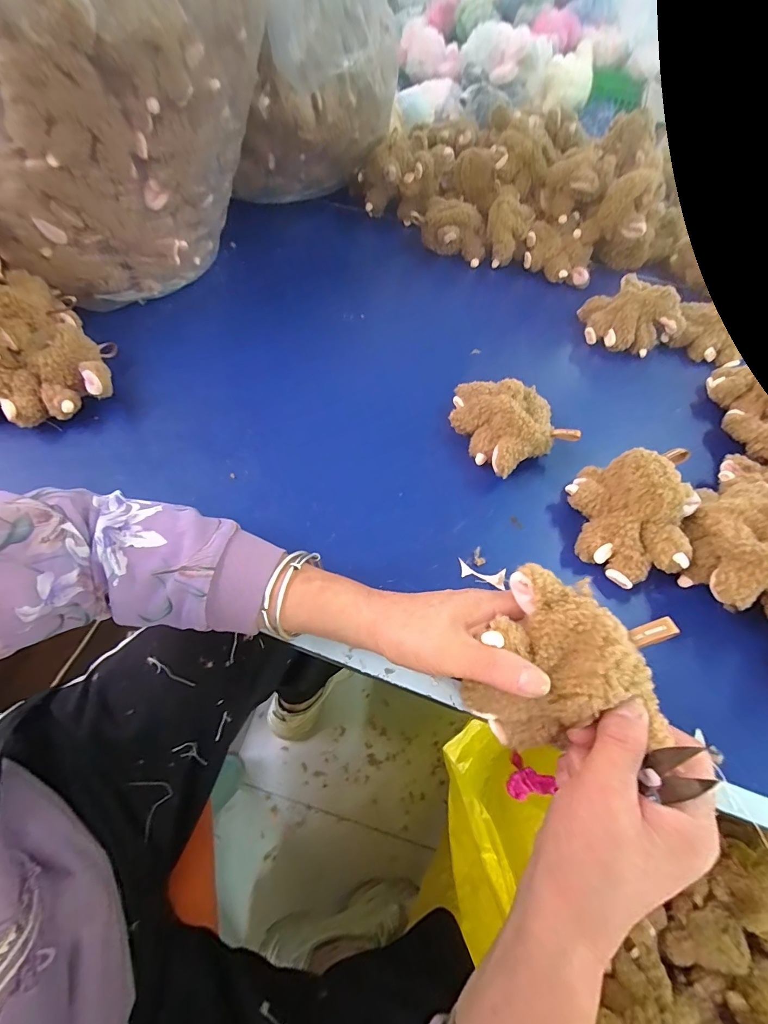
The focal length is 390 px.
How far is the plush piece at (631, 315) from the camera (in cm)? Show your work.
Edges: (577, 315), (683, 315)
True size ≈ 14.9 cm
Size in the image = 683 - 577 = 106 px
Depth = focal length * true size / size in the image = 390 * 14.9 / 106 = 54.8 cm
